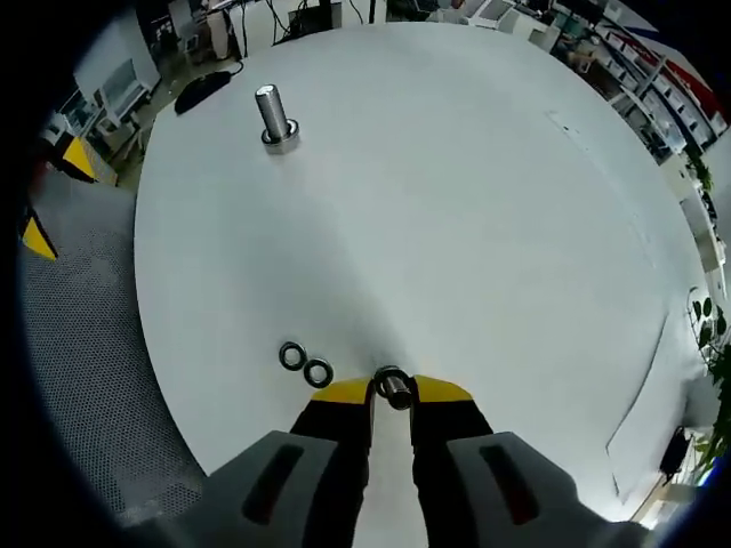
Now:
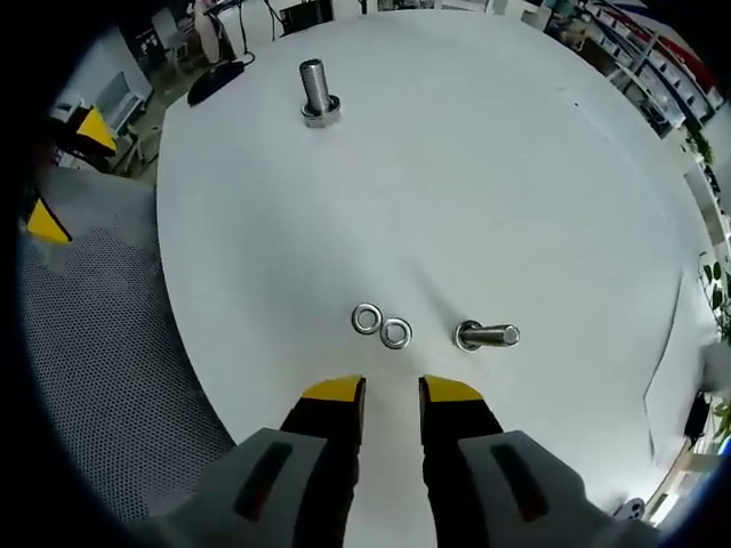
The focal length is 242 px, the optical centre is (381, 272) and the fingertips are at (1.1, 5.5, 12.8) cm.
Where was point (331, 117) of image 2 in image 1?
[290, 143]
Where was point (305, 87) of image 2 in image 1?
[262, 114]
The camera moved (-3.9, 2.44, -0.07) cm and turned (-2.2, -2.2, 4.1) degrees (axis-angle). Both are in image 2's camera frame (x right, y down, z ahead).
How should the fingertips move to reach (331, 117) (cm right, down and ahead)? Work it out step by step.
In image 1: (290, 143)
Lens distortion: too large to triangulate
Estimated depth ~ 18.6 cm
Right of the camera ~ -4.6 cm
Down from the camera ~ -14.3 cm
Offset = (right, down, depth) - fingertips = (-4.6, -14.3, 18.6) - (1.1, 5.5, 12.8) = (-5.7, -19.8, 5.8) cm
Would the fingertips close on that exact spot? no
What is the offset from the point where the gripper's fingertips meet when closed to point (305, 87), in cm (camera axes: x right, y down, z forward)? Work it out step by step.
In image 1: (262, 114)
Lens distortion: too large to triangulate
Estimated depth ~ 15.3 cm
Right of the camera ~ -6.4 cm
Down from the camera ~ -15.7 cm
Offset = (right, down, depth) - fingertips = (-6.4, -15.7, 15.3) - (1.1, 5.5, 12.8) = (-7.5, -21.2, 2.5) cm
Would the fingertips close on that exact spot? no
